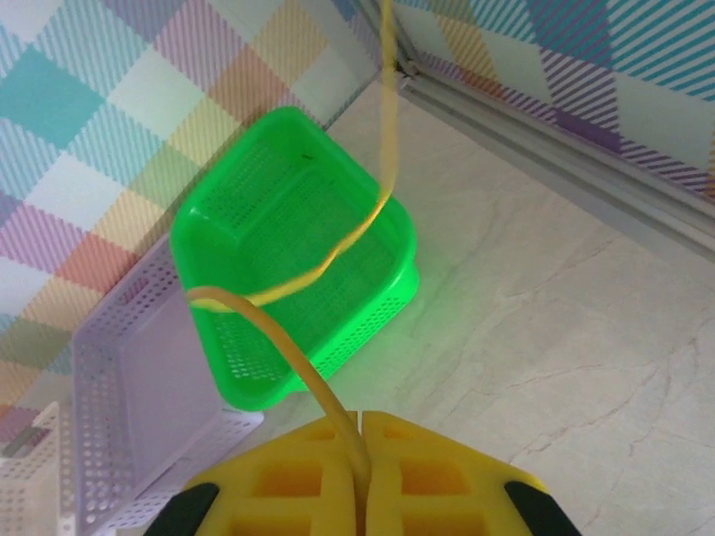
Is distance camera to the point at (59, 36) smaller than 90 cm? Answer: yep
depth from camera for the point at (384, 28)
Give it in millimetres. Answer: The point at (384, 28) lies at roughly 651 mm from the camera.
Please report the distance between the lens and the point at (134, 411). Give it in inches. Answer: The z-distance from the camera to the point at (134, 411) is 26.3 in.
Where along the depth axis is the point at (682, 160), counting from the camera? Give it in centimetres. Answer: The point at (682, 160) has a depth from the camera of 40.1 cm.
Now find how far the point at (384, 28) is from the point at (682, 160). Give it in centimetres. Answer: The point at (682, 160) and the point at (384, 28) are 44.1 cm apart.
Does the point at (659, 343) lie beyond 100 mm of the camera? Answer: yep
